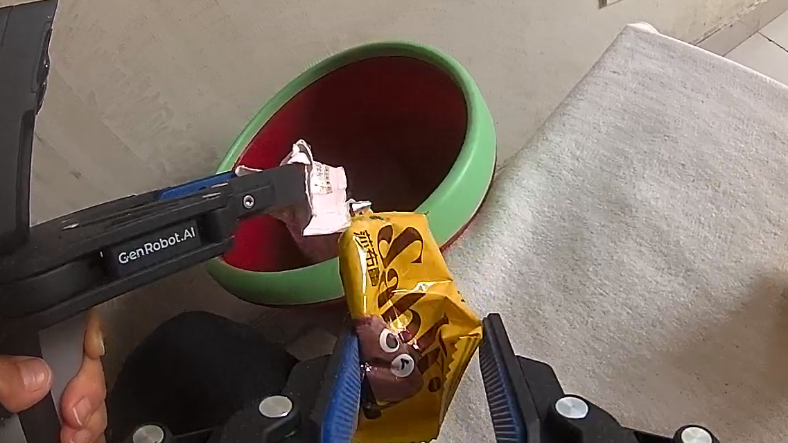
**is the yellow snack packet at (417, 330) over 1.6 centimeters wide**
yes

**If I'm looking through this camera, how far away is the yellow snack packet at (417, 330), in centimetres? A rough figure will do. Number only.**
11

